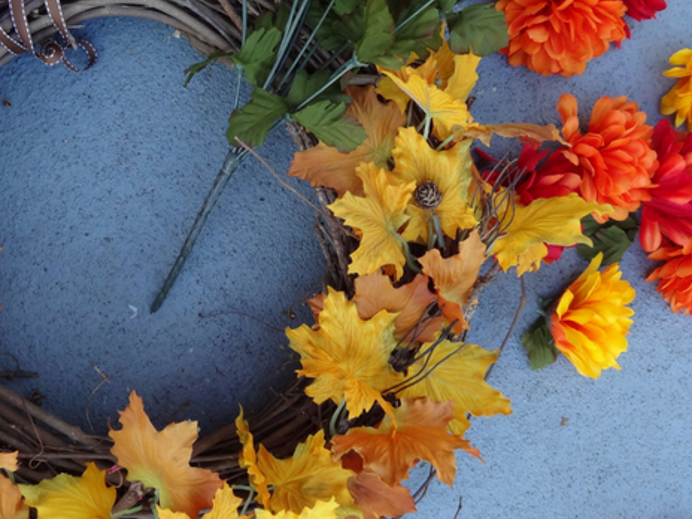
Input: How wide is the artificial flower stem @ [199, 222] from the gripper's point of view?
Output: Approximately 0.6 cm
